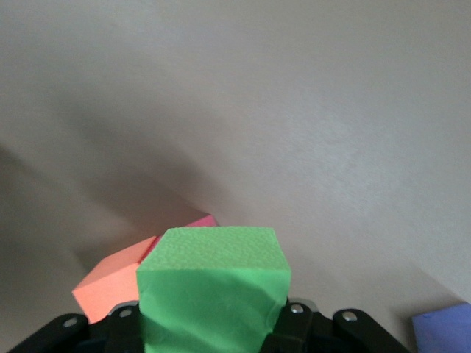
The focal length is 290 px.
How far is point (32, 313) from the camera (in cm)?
30.0
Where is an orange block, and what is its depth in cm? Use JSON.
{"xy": [110, 284], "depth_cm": 23.1}
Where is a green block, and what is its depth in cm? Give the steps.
Position in the image: (213, 283)
Endpoints: (139, 289), (288, 289)
Size in the image = 288 − 139 = 149 px
Actual size ≈ 5.7 cm
Distance = focal length × actual size ÷ size in the image = 290 × 5.7 ÷ 149 = 11.1 cm
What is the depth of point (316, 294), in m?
0.30
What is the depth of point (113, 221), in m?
0.28
